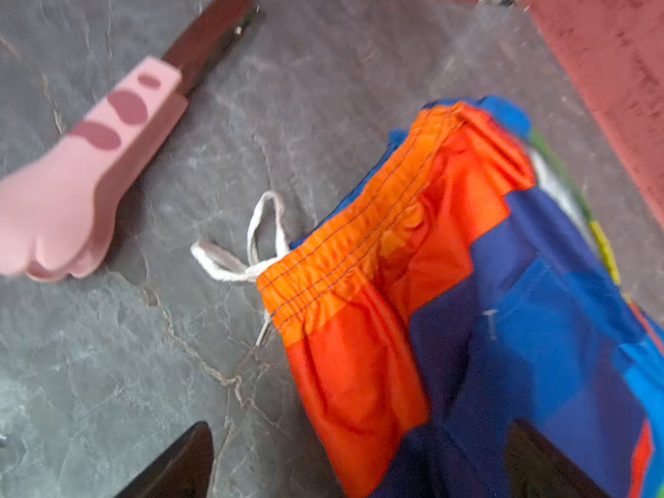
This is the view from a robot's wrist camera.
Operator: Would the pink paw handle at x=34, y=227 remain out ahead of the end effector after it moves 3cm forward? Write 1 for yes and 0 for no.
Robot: 1
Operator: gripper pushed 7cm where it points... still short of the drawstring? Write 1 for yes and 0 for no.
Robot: 1
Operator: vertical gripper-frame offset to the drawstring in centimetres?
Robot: 0.4cm up
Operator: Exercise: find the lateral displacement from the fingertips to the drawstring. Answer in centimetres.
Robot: 7.0cm to the left
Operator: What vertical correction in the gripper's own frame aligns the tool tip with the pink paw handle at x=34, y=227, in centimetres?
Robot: 4.1cm up
